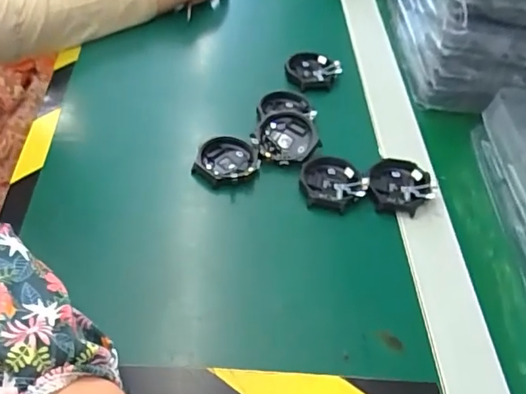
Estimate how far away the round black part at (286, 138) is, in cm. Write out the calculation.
Endpoints: (254, 137), (319, 137)
Actual size: about 5.5 cm
Size in pixels = 319 - 254 = 65 px
Focal length: about 500 px
Depth = focal length * actual size / size in pixels = 500 * 5.5 / 65 = 42.3 cm
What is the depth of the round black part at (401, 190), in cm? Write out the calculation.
Endpoints: (367, 187), (435, 187)
Actual size: about 5.5 cm
Size in pixels = 435 - 367 = 68 px
Depth = focal length * actual size / size in pixels = 500 * 5.5 / 68 = 40.4 cm
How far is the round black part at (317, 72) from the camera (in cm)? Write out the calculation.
Endpoints: (284, 71), (342, 71)
Actual size: about 5.9 cm
Size in pixels = 342 - 284 = 58 px
Depth = focal length * actual size / size in pixels = 500 * 5.9 / 58 = 50.9 cm
